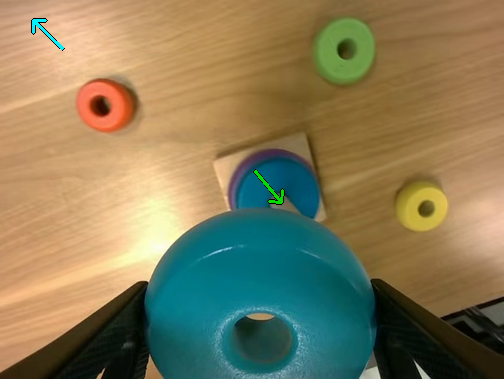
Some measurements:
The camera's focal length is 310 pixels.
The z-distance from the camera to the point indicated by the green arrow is 22.7 cm.
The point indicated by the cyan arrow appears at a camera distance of 24.8 cm.
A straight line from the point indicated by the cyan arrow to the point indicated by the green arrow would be 24.7 cm long.
